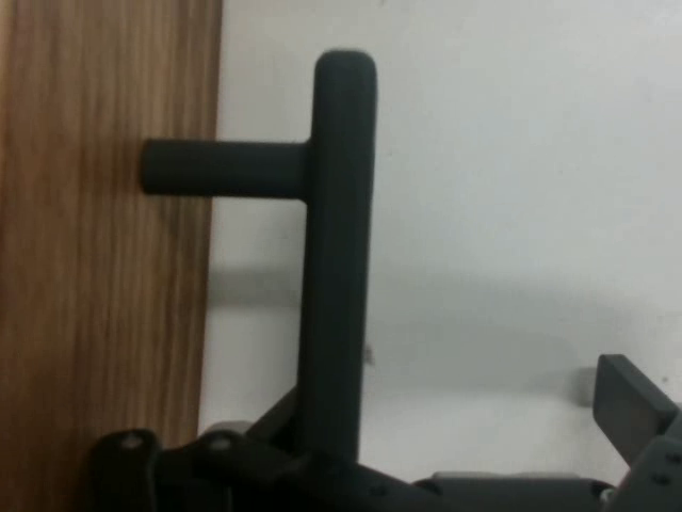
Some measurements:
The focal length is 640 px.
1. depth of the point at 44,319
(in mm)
123 mm from the camera.
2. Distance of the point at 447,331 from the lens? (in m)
I'd say 0.214 m.
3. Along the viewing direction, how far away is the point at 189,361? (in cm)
Around 20.1 cm.
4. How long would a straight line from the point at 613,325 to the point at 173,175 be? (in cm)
roughly 14.3 cm
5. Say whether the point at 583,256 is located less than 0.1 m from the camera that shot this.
no
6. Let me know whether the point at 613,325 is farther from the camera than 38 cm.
no
